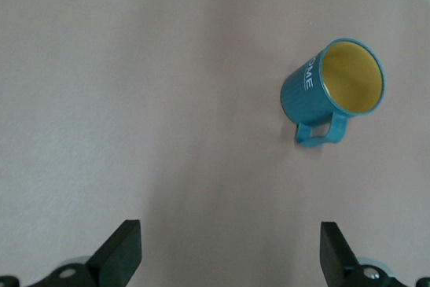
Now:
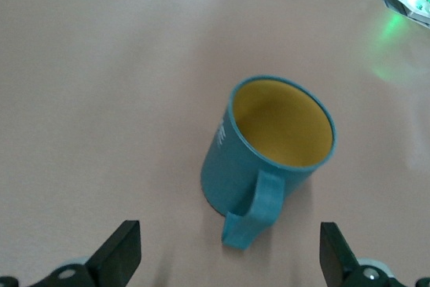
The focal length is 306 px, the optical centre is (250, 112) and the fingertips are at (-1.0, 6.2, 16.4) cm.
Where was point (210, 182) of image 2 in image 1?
[291, 104]
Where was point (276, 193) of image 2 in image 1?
[343, 126]
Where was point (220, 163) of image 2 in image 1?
[303, 98]
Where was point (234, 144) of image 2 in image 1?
[319, 93]
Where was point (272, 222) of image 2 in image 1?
[337, 141]
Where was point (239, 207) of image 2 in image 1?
[311, 123]
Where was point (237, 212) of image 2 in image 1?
[307, 125]
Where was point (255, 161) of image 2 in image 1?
[332, 107]
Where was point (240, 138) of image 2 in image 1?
[324, 91]
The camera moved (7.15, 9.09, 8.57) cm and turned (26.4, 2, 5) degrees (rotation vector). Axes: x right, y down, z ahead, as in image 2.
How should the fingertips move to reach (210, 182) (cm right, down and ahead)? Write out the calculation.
Match in image 1: (291, 104)
Lens distortion: small
Corrected for the turn = (291, 104) rotated by (-26.4, -2, -5) degrees = (289, 250)
Shift in x = 289 - 210 = 79 px
Pixels from centre = 289 - 250 = 39 px
Depth = (focal length · move right - pixels from centre · move ahead) / shift = (306 · 7.15 - 39 · 8.57) / 79 = (2187.9 - 334.23) / 79 = 1853.67 / 79 = 23.5 cm
Right of the camera = (x - centre x) · depth / focal length = (210 - 250) · 23.5 / 306 = -3.1 cm
Down from the camera = (y - centre y) · depth / focal length = (182 - 112) · 23.5 / 306 = 5.4 cm
From the fingertips = (right, down, depth) - fingertips = (-3.1, 5.4, 23.5) - (-1.0, 6.2, 16.4) = (-2.1, -0.8, 7.1) cm
If I closed now, would that point be between the fingertips? no
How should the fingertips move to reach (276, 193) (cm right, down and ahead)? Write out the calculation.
Match in image 1: (343, 126)
Lens distortion: small
Corrected for the turn = (343, 126) rotated by (-26.4, -2, -5) degrees = (351, 271)
Shift in y = 271 - 193 = 78 px
Pixels from centre = 271 - 112 = 159 px
Depth = (focal length · move down - pixels from centre · move ahead) / shift = (306 · 9.09 - 159 · 8.57) / 78 = (2781.54 - 1362.63) / 78 = 1418.91 / 78 = 18.2 cm
Right of the camera = (x - centre x) · depth / focal length = (276 - 250) · 18.2 / 306 = 1.5 cm
Down from the camera = (y - centre y) · depth / focal length = (193 - 112) · 18.2 / 306 = 4.8 cm
From the fingertips = (right, down, depth) - fingertips = (1.5, 4.8, 18.2) - (-1.0, 6.2, 16.4) = (2.5, -1.4, 1.8) cm
If I closed now, would that point be between the fingertips? no
